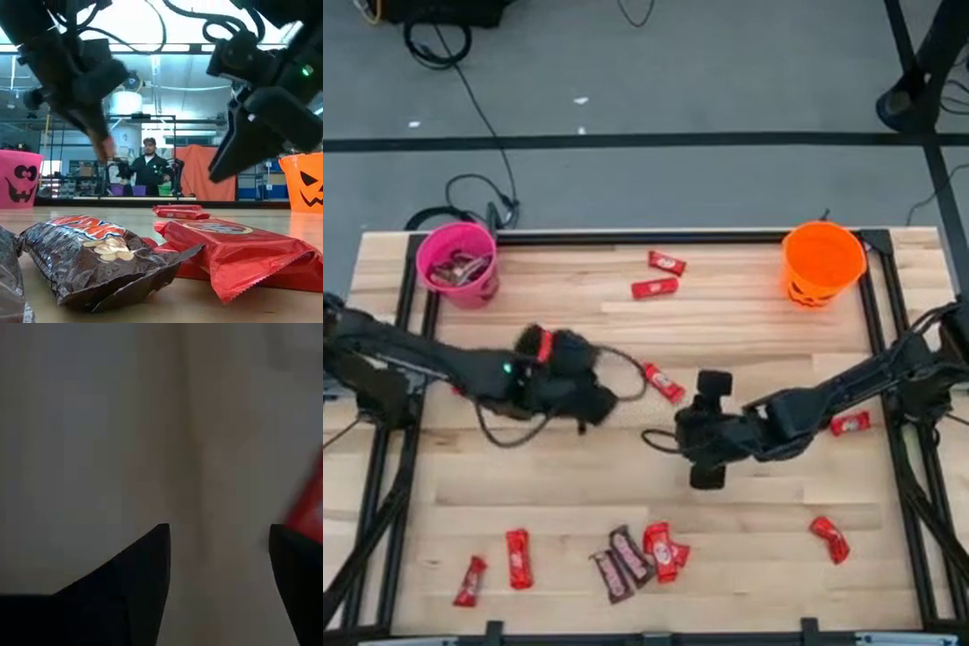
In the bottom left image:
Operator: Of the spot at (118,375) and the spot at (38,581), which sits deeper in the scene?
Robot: the spot at (118,375)
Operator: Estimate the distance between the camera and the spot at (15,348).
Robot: 176 mm
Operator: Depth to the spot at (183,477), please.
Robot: 171 mm
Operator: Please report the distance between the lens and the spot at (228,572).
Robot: 158 mm
